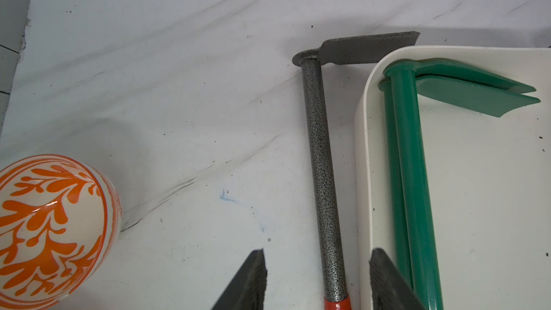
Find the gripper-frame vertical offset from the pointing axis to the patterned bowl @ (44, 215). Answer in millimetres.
Down 86 millimetres
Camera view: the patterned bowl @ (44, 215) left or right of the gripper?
Left
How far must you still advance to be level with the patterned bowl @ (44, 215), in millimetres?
Around 103 millimetres
